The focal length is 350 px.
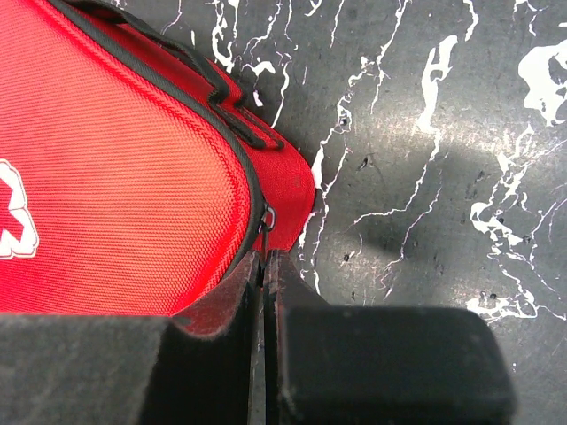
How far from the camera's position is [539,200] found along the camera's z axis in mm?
184

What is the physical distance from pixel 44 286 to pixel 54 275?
0.011 metres

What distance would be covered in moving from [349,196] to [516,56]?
0.115 meters

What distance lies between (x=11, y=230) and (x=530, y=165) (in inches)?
11.06

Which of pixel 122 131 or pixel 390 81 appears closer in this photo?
pixel 122 131

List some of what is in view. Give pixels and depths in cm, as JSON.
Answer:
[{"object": "case", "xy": [115, 159], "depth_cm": 15.5}]

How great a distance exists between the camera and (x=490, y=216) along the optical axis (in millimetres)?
194

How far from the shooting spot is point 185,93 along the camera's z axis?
14.8 centimetres

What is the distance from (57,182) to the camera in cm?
16.9

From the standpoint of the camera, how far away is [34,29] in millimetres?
161

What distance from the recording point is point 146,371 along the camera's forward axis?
0.118 ft

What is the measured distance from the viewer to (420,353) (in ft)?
0.100

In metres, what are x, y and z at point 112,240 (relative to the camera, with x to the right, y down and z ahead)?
(-0.080, 0.012, 0.163)

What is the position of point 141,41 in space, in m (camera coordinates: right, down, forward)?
(-0.077, -0.094, 0.186)

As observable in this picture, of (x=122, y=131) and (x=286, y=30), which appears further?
(x=286, y=30)

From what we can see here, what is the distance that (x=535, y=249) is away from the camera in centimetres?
18.8

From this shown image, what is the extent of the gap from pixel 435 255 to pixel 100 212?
185 mm

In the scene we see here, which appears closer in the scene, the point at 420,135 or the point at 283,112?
the point at 420,135
